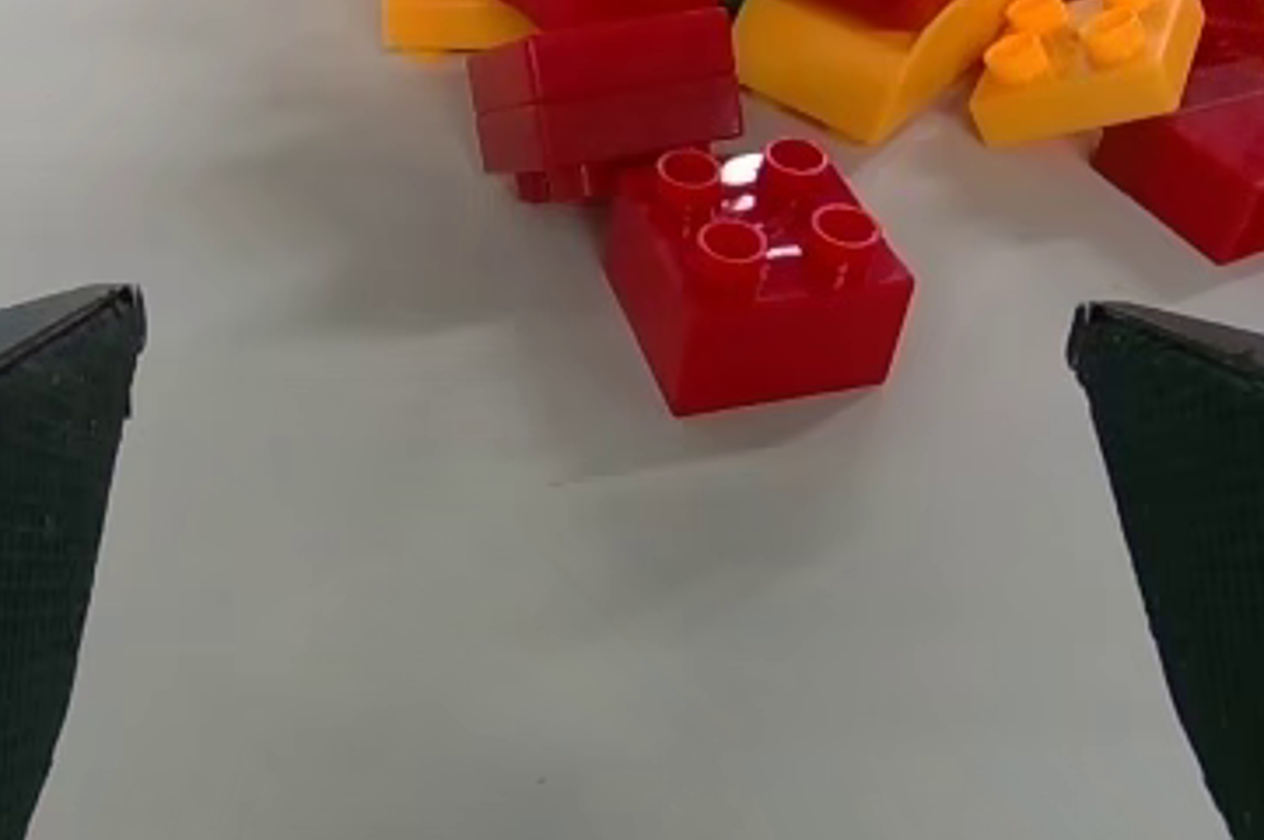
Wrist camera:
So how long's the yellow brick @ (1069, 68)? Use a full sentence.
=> The estimate for the length of the yellow brick @ (1069, 68) is 1.3 in.
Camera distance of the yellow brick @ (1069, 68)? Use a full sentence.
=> Along the camera's viewing axis, the yellow brick @ (1069, 68) is 8.7 in out.
